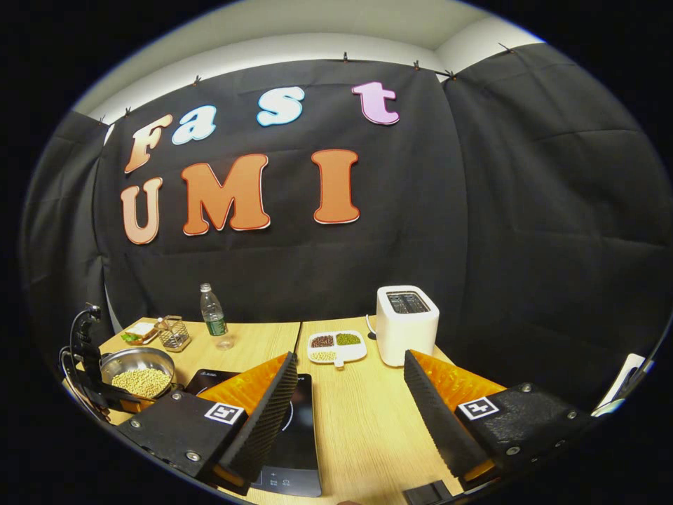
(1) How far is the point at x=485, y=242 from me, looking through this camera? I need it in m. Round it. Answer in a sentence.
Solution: Looking through the camera, the point at x=485, y=242 is about 0.77 m away.
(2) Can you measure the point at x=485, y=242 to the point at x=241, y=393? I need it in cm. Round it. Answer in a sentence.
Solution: The vector from the point at x=485, y=242 to the point at x=241, y=393 has a length of 95 cm.
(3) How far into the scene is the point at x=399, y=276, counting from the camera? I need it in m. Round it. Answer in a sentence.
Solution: From where the picture was taken, the point at x=399, y=276 is about 0.87 m away.
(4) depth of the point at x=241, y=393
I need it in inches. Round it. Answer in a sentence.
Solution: The distance from the camera to the point at x=241, y=393 is 3 in.
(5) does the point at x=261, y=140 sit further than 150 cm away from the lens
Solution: no
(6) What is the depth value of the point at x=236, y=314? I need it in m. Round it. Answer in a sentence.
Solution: Looking through the camera, the point at x=236, y=314 is about 0.83 m away.
